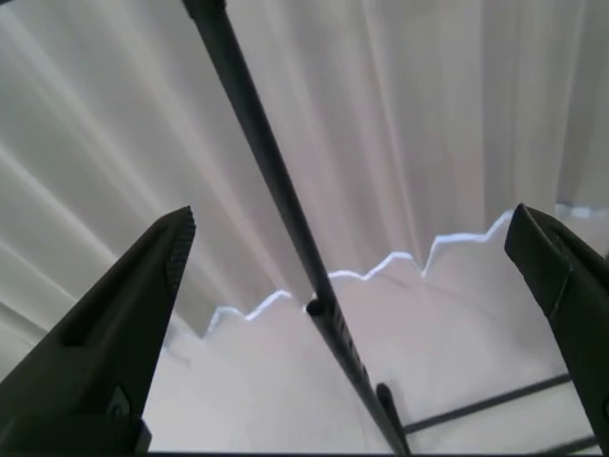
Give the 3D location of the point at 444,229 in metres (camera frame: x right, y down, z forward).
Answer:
(0.452, 0.003, 1.309)

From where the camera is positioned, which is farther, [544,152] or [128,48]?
[544,152]

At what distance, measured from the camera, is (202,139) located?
940 mm

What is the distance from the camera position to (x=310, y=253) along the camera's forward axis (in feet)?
1.413

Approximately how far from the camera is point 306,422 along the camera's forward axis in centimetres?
111.0

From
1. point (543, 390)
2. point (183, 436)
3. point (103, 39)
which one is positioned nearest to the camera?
point (103, 39)

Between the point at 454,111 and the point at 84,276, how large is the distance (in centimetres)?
106.0

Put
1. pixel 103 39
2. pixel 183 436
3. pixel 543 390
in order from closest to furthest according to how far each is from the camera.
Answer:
pixel 103 39 → pixel 543 390 → pixel 183 436

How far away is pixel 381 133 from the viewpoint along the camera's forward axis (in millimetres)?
1023

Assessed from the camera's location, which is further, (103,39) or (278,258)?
(278,258)

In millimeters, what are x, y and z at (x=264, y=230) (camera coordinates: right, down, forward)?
(-108, 6, 1154)

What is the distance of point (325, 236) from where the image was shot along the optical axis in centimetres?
126.6

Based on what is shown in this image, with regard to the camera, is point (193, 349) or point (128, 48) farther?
point (193, 349)

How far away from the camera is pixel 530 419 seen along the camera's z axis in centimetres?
94.6

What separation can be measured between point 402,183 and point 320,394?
0.630m

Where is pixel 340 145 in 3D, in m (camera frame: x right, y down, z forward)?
(0.093, -0.207, 1.033)

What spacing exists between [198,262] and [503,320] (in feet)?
2.888

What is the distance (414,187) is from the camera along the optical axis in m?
1.153

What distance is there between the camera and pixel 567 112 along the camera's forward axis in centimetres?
104.2

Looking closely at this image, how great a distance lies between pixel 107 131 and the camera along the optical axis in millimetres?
896

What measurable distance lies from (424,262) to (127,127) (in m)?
0.936

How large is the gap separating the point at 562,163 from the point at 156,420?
1.413 m

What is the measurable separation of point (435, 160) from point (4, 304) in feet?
4.086
